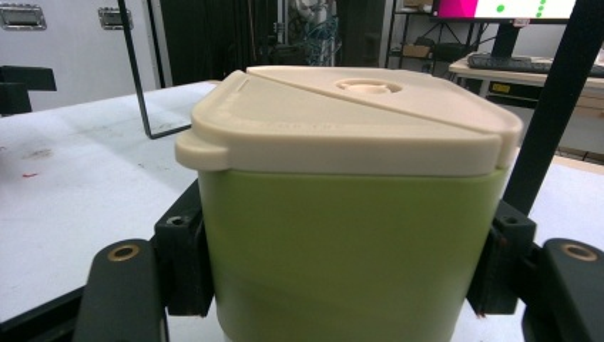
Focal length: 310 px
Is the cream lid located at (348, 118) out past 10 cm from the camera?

no

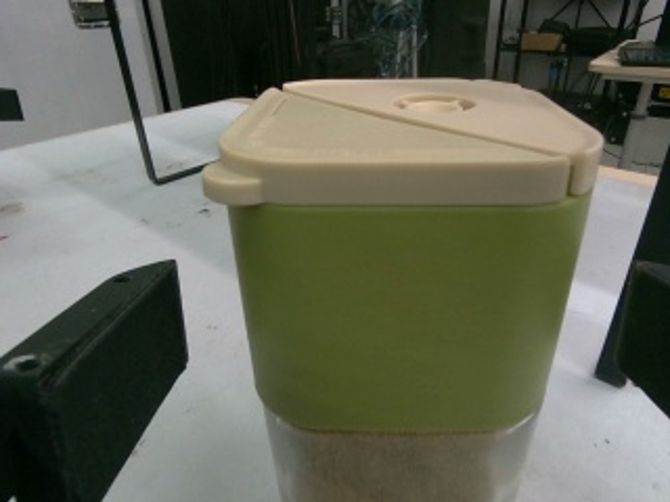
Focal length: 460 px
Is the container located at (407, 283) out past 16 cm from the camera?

no

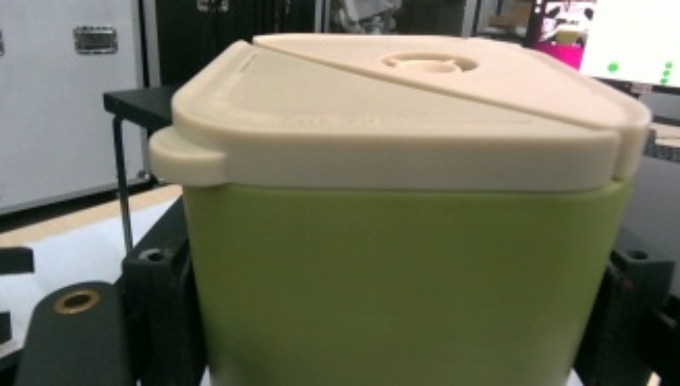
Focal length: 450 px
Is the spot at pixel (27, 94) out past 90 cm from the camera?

yes

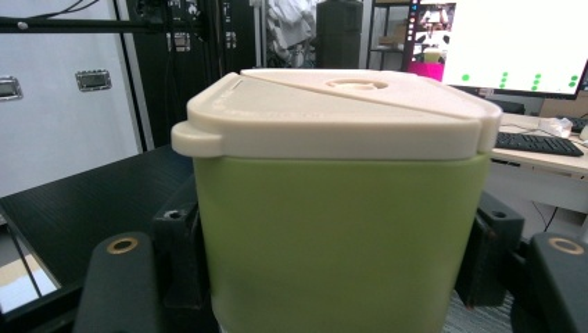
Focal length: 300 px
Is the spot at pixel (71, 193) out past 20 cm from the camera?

yes

